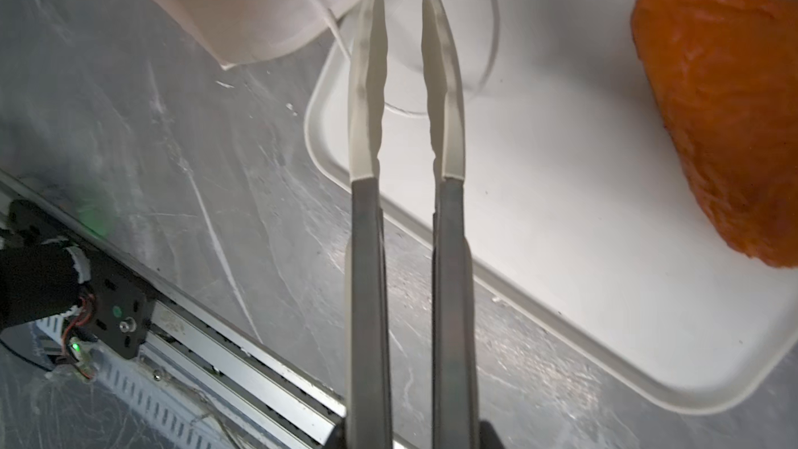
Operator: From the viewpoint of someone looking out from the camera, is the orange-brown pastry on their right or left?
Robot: right
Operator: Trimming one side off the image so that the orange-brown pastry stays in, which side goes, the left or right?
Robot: left
